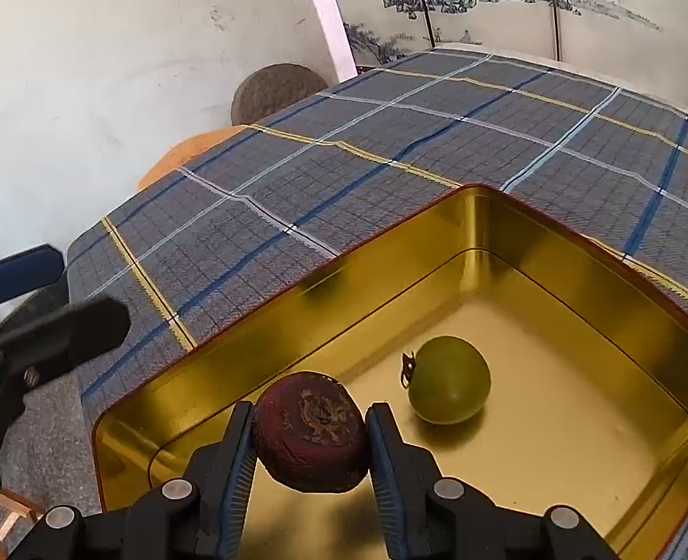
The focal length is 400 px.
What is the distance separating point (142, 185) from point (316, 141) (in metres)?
0.670

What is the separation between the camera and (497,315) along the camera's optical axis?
20.0cm

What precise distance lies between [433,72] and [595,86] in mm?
227

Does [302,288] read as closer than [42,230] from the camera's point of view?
Yes

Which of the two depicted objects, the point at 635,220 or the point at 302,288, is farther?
the point at 635,220

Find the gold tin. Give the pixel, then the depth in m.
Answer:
(506, 225), 0.201 m

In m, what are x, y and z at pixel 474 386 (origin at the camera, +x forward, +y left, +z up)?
(0.151, -0.054, -0.042)

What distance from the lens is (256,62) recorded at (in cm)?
147.4

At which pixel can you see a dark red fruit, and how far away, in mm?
(311, 441), 98 mm

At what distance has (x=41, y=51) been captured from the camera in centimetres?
94.5

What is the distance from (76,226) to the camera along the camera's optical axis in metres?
1.355

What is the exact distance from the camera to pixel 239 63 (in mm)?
1439

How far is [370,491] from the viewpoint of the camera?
0.500ft

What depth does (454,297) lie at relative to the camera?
0.215m

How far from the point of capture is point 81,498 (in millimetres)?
828

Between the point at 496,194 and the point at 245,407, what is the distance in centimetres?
16.1

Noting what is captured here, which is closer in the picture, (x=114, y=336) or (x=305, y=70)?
(x=114, y=336)

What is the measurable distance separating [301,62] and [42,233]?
52.46 inches

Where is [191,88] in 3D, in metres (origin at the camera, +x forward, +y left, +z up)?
(1.382, 0.591, 0.781)
